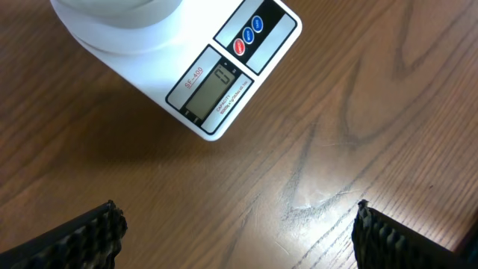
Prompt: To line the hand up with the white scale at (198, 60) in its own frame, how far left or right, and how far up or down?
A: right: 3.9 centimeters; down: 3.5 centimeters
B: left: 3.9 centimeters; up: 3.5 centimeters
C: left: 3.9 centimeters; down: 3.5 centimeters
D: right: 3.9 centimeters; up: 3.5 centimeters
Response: B

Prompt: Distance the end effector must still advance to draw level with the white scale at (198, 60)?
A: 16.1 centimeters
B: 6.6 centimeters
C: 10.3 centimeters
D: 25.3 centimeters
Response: A

